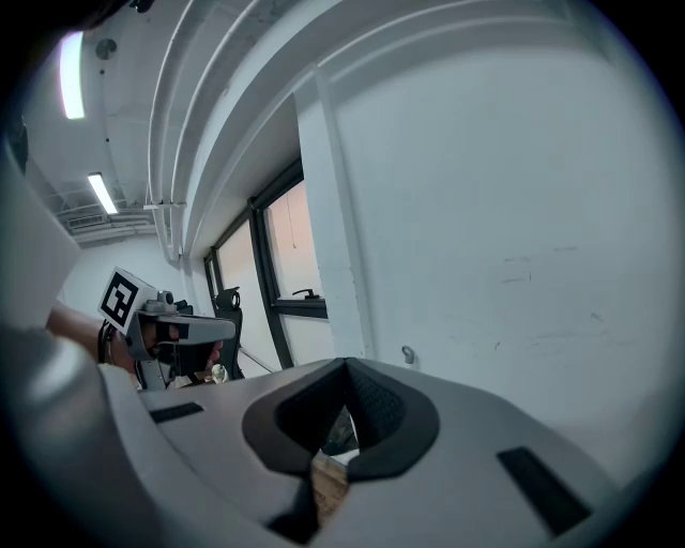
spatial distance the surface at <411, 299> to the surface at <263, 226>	122 cm
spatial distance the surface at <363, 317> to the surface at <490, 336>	29 cm
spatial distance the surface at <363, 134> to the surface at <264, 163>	74 cm
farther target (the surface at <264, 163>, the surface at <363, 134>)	the surface at <264, 163>
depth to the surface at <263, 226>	117 cm
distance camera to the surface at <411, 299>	35 cm
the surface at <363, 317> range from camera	40 cm
